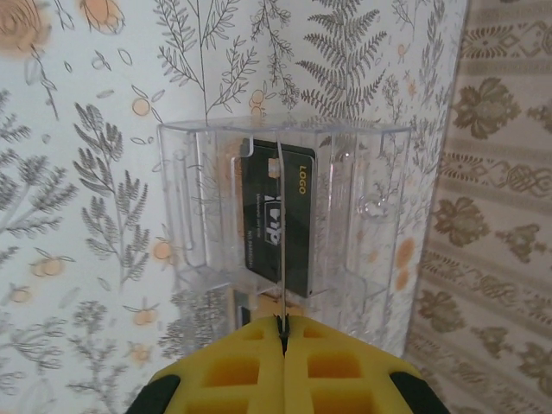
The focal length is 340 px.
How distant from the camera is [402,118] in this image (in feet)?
1.089

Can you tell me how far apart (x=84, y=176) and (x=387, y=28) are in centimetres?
26.1

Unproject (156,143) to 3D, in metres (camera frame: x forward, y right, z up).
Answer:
(0.197, -0.069, 0.037)

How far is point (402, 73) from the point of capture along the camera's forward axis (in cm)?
31.2

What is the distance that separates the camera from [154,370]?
0.242 metres

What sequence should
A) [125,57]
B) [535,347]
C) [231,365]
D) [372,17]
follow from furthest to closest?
[535,347]
[372,17]
[125,57]
[231,365]

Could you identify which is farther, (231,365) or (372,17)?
(372,17)

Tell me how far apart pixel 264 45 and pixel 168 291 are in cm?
17.6

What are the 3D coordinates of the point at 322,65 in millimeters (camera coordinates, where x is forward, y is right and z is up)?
(253, 35, 107)

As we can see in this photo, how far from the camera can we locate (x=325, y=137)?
27.7 cm

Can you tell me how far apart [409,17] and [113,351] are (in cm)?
35.4

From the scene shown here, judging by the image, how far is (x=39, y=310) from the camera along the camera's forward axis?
0.184m

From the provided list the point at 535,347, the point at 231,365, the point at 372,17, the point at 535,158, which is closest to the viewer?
the point at 231,365

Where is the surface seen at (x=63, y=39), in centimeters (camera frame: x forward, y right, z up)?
(15.7, -10.0, 7.8)

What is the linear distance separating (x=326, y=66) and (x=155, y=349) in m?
0.242

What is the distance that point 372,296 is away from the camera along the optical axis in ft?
1.307

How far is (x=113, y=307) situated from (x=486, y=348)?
46.1cm

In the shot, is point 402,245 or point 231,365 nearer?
point 231,365

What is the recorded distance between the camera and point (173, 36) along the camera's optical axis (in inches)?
7.29

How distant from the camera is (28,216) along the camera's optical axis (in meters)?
0.169

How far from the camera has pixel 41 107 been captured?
0.522 ft

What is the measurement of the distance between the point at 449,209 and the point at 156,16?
40.9 centimetres

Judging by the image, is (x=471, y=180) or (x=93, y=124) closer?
(x=93, y=124)
